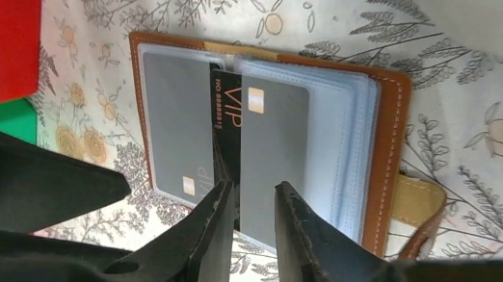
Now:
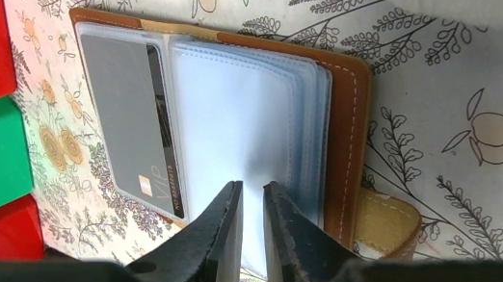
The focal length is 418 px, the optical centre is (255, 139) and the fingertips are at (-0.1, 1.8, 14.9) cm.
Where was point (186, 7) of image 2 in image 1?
[251, 28]
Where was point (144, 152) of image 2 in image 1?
[191, 155]
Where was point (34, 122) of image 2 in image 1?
[51, 123]
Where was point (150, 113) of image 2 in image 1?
[204, 121]
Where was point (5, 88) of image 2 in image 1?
[26, 89]
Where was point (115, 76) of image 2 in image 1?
[171, 89]
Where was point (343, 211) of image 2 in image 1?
[381, 194]
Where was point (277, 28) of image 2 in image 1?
[336, 51]
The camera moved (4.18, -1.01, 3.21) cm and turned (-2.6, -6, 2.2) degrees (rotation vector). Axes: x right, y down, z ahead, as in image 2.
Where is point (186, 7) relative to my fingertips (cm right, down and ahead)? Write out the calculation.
Match in image 1: (251, 28)
Lens distortion: small
With the camera's turn undone = (251, 28) rotated by (2.6, 6, -2.2) degrees = (290, 6)
Shift in x = 290 - 186 = 104 px
Pixels from centre = 290 - 255 = 35 px
Depth = (focal length * move right - pixels from centre * move ahead) / shift = (418 * 4.18 - 35 * 3.21) / 104 = (1747.24 - 112.35) / 104 = 1634.89 / 104 = 15.7 cm
Right of the camera = (x - centre x) * depth / focal length = (186 - 255) * 15.7 / 418 = -2.6 cm
Down from the camera = (y - centre y) * depth / focal length = (7 - 139) * 15.7 / 418 = -5.0 cm
Offset = (right, down, depth) - fingertips = (-2.6, -5.0, 15.7) - (-0.1, 1.8, 14.9) = (-2.5, -6.8, 0.8) cm
Between the fingers? no
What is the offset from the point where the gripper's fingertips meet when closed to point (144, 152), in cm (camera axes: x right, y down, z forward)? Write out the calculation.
Match in image 1: (191, 155)
Lens distortion: small
With the camera's turn undone = (191, 155) rotated by (2.6, 6, -2.2) degrees = (236, 138)
Shift in x = 236 - 144 = 92 px
Pixels from centre = 236 - 255 = -19 px
Depth = (focal length * move right - pixels from centre * move ahead) / shift = (418 * 4.18 - (-19) * 3.21) / 92 = (1747.24 - (-60.99)) / 92 = 1808.23 / 92 = 19.7 cm
Right of the camera = (x - centre x) * depth / focal length = (144 - 255) * 19.7 / 418 = -5.2 cm
Down from the camera = (y - centre y) * depth / focal length = (152 - 139) * 19.7 / 418 = 0.6 cm
Offset = (right, down, depth) - fingertips = (-5.2, 0.6, 19.7) - (-0.1, 1.8, 14.9) = (-5.1, -1.2, 4.8) cm
Between the fingers? no
